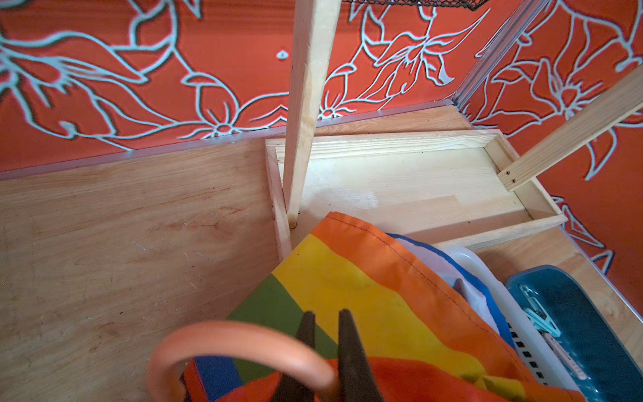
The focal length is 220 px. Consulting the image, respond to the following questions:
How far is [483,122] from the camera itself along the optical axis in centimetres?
67.2

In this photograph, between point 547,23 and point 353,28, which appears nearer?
point 353,28

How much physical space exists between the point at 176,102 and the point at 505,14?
723mm

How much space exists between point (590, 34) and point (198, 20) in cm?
72.1

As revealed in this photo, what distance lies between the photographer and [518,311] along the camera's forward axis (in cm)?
27.4

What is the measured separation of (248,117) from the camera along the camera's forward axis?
44.6 centimetres

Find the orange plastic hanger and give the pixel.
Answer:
(236, 334)

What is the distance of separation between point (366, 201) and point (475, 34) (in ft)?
1.55

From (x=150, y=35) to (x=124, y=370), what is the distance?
0.38 m

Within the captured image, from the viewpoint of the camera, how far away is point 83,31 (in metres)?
0.26

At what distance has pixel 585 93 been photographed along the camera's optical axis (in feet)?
1.55

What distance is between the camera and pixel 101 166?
0.36 metres

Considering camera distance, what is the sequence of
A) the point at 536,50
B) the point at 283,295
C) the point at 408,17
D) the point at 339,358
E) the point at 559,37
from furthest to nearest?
the point at 536,50 > the point at 559,37 > the point at 408,17 > the point at 283,295 > the point at 339,358

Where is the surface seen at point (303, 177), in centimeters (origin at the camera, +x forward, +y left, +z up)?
(26.1, 2.5, 1.8)

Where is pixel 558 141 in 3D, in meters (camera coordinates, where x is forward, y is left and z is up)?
(0.421, -0.437, 0.093)

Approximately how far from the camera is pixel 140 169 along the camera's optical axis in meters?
0.37

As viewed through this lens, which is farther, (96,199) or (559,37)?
(559,37)

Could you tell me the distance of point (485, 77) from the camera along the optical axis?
63.4 centimetres

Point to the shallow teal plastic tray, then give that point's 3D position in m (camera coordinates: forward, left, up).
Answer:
(591, 313), at (0.344, -0.408, -0.171)

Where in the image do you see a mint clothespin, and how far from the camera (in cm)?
(538,313), 37.7 cm
